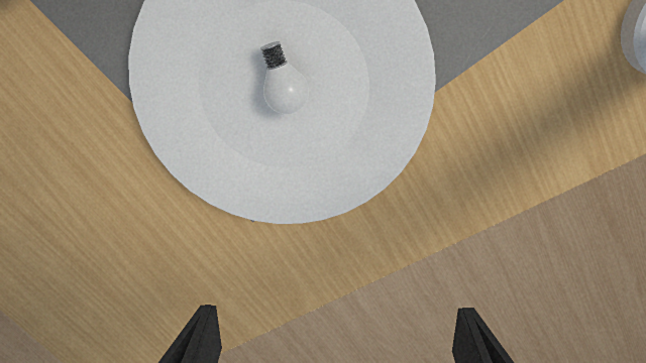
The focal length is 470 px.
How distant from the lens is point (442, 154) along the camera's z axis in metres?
0.436

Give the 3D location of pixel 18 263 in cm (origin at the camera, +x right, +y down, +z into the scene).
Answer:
(-30.9, 8.4, 48.1)

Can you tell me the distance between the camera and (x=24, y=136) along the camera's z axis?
1.380 ft

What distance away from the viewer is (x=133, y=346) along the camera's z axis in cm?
53.4

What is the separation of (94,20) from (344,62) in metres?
0.203

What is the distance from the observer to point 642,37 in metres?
0.371

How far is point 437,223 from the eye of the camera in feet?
1.538

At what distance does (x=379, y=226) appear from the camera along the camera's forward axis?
46.9 centimetres

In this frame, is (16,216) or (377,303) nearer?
(16,216)

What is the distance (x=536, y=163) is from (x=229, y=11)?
0.304 m

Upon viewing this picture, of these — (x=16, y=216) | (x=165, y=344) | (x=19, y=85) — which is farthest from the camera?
(x=165, y=344)

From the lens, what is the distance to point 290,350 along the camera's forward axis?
1.520 metres

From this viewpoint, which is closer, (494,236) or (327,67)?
(327,67)

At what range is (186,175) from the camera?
1.389 ft

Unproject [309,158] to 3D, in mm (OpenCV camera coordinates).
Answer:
(-12, -21, 430)

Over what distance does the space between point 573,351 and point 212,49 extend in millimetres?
1614

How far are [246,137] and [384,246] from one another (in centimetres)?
17.7
